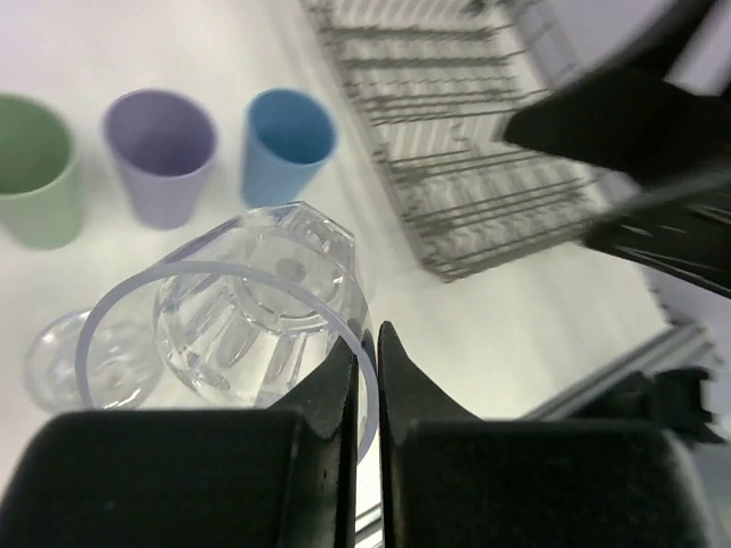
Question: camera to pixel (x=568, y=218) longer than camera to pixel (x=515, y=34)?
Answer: no

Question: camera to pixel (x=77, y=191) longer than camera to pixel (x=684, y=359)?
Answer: no

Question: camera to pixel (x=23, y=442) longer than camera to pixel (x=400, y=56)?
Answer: no

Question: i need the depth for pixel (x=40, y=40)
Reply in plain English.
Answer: In camera coordinates, pixel (x=40, y=40) has a depth of 47.6 cm.

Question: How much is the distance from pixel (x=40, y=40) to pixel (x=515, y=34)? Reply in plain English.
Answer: Pixel (x=40, y=40) and pixel (x=515, y=34) sit about 75.5 cm from each other.

